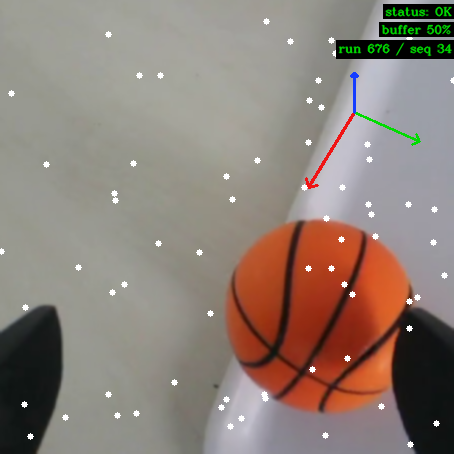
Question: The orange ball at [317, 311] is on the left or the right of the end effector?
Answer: Right.

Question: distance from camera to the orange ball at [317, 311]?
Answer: Around 131 millimeters.

